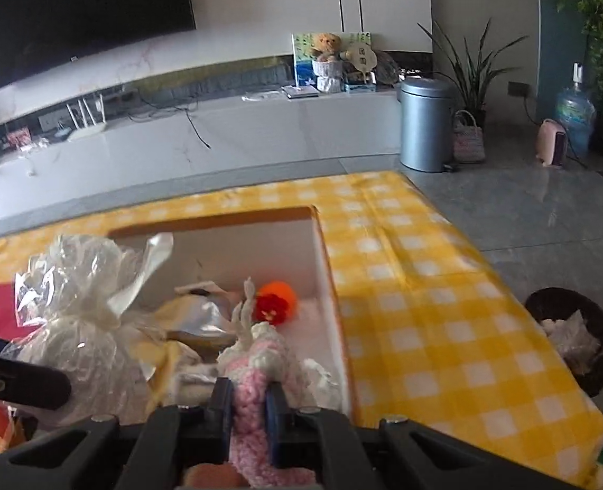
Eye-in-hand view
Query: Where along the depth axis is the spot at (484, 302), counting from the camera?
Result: around 15.9 inches
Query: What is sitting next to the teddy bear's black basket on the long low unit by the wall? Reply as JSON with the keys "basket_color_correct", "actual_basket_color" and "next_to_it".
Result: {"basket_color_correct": false, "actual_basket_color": "white", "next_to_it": "a round fan-shaped item with writing on it"}
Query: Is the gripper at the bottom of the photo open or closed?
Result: The gripper is partly open, with its two black jaws apart and something pink between them.
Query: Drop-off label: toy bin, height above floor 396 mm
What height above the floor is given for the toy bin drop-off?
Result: The toy bin drop-off is given as 396 mm above the floor.
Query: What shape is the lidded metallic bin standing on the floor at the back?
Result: It is a tall, upright cylinder.
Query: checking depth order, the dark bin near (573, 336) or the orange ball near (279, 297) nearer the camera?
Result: the orange ball
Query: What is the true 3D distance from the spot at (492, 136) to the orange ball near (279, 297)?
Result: around 84.0 inches
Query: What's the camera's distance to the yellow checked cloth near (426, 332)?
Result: around 14.7 inches
